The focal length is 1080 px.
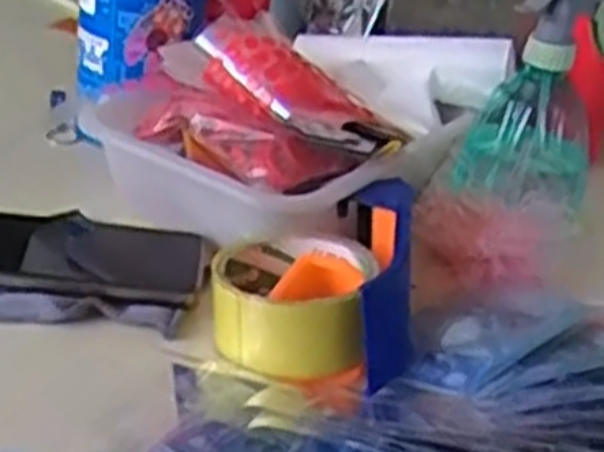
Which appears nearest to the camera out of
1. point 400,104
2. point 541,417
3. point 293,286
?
point 541,417

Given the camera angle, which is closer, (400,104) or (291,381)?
(291,381)

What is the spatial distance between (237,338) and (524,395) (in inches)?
5.63

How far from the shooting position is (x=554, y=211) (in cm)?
69.4

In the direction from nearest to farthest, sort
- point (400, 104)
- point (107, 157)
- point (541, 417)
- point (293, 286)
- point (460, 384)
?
point (541, 417)
point (460, 384)
point (293, 286)
point (107, 157)
point (400, 104)

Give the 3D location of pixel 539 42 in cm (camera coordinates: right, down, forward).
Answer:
(14.8, -11.5, 67.9)

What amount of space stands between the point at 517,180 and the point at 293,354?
218mm

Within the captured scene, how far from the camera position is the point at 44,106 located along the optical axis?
32.99 inches

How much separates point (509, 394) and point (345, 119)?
0.24 metres

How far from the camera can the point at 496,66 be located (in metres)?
0.75

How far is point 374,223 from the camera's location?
626 millimetres

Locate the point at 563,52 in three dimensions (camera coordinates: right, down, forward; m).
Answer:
(0.163, -0.109, 0.681)

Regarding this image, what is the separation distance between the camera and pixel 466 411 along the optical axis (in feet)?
1.64

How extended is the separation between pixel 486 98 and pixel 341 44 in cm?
11.1

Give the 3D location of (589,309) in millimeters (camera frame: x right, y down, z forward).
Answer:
(167, 48, 639)

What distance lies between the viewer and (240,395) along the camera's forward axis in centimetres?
51.2

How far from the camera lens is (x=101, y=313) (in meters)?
0.58

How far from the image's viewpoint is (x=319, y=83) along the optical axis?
68.6 centimetres

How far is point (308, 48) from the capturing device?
2.548 feet

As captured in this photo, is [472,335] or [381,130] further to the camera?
[381,130]

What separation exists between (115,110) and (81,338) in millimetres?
199

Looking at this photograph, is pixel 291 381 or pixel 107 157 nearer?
pixel 291 381

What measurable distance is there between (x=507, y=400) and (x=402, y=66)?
1.000 ft
